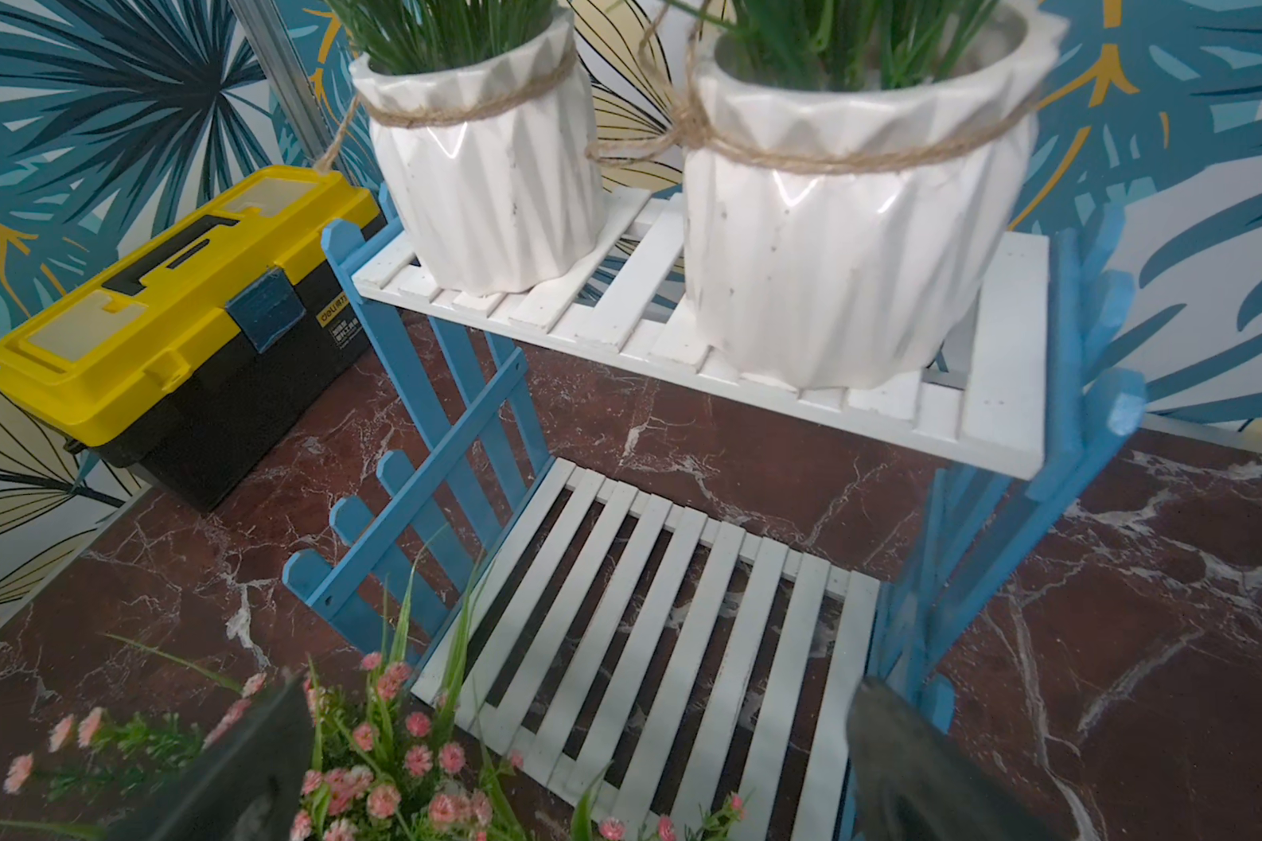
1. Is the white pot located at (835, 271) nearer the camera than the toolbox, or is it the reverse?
the white pot
